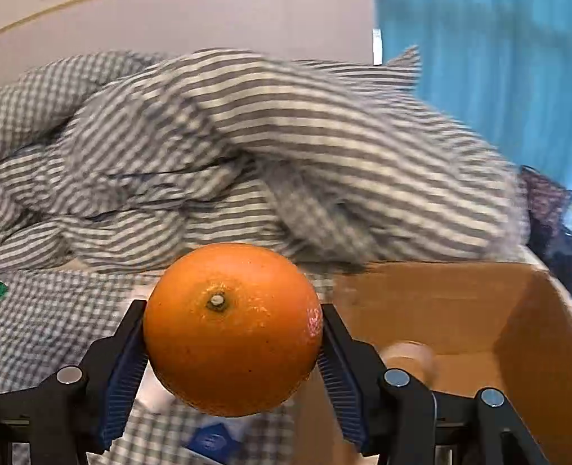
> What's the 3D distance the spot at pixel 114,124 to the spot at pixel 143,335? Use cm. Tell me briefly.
44.7 cm
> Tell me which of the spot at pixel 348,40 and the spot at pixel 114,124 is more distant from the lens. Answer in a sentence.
The spot at pixel 348,40, it's more distant.
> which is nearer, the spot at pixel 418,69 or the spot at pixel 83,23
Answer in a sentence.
The spot at pixel 418,69 is the nearer one.
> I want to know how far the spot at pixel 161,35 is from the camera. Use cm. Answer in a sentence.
The spot at pixel 161,35 sits about 111.1 cm away.
